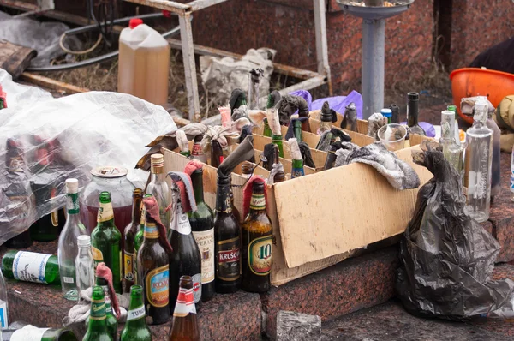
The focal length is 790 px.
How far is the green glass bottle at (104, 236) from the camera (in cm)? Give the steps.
Edges: (103, 191), (119, 293)
Physical span: about 38.1 cm
Apparent span = sqrt((119 - 103)^2 + (293 - 191)^2) = 103 px
Distance from the camera = focal length * physical span / apparent span = 790 * 38.1 / 103 = 292.2 cm
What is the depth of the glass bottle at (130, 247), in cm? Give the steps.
Edges: (136, 188), (125, 292)
Physical span: about 39.3 cm
Apparent span = sqrt((136 - 125)^2 + (292 - 188)^2) = 105 px
Distance from the camera = focal length * physical span / apparent span = 790 * 39.3 / 105 = 295.7 cm
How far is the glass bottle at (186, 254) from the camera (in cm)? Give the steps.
Edges: (174, 200), (175, 303)
Physical span: about 36.3 cm
Apparent span = sqrt((175 - 174)^2 + (303 - 200)^2) = 103 px
Distance from the camera = focal length * physical span / apparent span = 790 * 36.3 / 103 = 278.4 cm
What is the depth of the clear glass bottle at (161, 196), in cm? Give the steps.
Edges: (152, 154), (167, 231)
Physical span: about 30.6 cm
Apparent span = sqrt((167 - 152)^2 + (231 - 154)^2) = 78 px
Distance from the camera = focal length * physical span / apparent span = 790 * 30.6 / 78 = 309.9 cm
